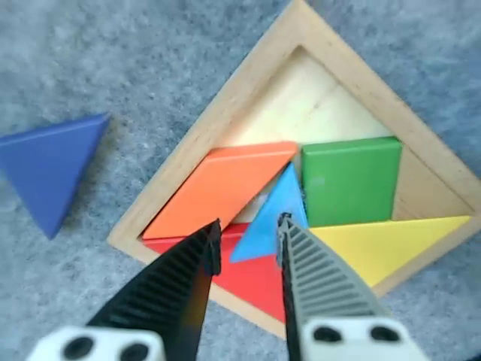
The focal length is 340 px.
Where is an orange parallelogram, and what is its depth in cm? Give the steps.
Location: (218, 188)
Endpoints: (196, 168), (240, 211)
Apparent size = √((240 − 196)² + (211 − 168)²) = 62 px
Physical size ≈ 2.5 cm
Depth = focal length × physical size ÷ apparent size = 340 × 2.5 ÷ 62 = 13.7 cm
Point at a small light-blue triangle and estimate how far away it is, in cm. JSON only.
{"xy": [274, 207], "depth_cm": 13.6}
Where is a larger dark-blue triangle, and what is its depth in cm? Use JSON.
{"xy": [49, 169], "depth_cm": 12.9}
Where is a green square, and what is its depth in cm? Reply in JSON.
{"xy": [349, 180], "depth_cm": 13.0}
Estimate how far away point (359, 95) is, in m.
0.115
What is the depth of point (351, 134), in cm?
12.8
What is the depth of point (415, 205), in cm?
13.8
